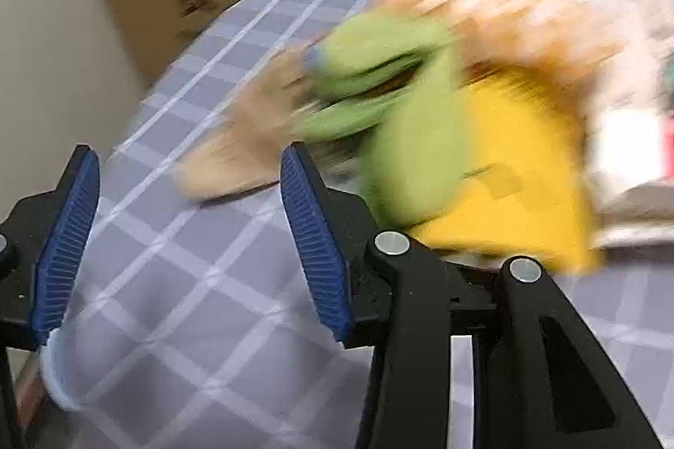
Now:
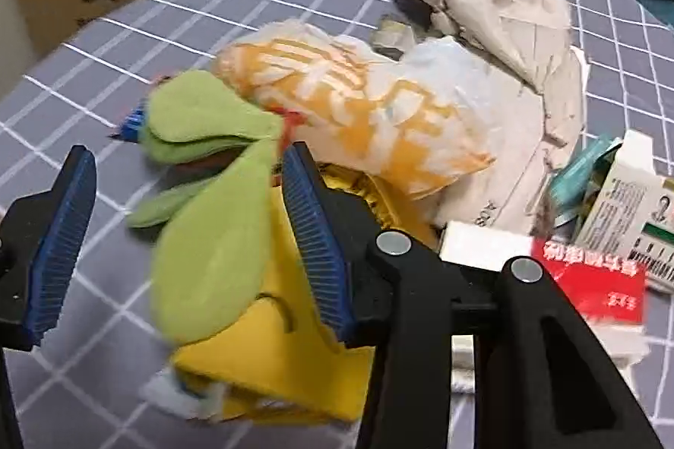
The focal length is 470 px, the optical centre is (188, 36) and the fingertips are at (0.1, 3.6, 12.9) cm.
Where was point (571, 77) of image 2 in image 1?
out of view
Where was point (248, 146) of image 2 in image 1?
[426, 59]
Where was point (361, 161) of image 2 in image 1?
[519, 58]
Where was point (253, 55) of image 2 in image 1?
out of view
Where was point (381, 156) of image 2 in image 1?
[534, 52]
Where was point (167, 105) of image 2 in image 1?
[342, 48]
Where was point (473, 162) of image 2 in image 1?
[604, 53]
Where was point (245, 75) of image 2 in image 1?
[403, 11]
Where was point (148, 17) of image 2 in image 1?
out of view
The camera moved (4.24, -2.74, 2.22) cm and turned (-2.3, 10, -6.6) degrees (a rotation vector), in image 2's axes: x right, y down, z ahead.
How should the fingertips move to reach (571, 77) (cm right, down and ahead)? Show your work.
Match in image 1: out of view, so can't triangulate
Estimated depth ~ 16.5 cm
Right of the camera ~ 17.9 cm
Down from the camera ~ 2.0 cm
Offset = (right, down, depth) - fingertips = (17.9, 2.0, 16.5) - (0.1, 3.6, 12.9) = (17.8, -1.6, 3.6) cm
Is that point where the fingertips would close? no
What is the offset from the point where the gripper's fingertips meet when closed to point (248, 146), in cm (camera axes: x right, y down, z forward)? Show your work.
Match in image 1: (426, 59)
Lens distortion: large, but it mostly cancels out here
Corrected for the turn = (426, 59) rotated by (2.3, -10, 6.6) degrees = (327, 60)
Parallax in y = 60 - 146 = -86 px
Pixels from centre = 60 - 36 = 24 px
Depth = (focal length * move down - pixels from centre * move ahead) / parallax = (470 * (-2.74) - 24 * 2.22) / (-86) = (-1287.8 - 53.28) / (-86) = -1341.08 / (-86) = 15.6 cm
Right of the camera = (x - centre x) * depth / focal length = (248 - 188) * 15.6 / 470 = 2.0 cm
Down from the camera = (y - centre y) * depth / focal length = (146 - 36) * 15.6 / 470 = 3.7 cm
Offset = (right, down, depth) - fingertips = (2.0, 3.7, 15.6) - (0.1, 3.6, 12.9) = (1.9, 0.1, 2.7) cm
Is that point where the fingertips would close? no
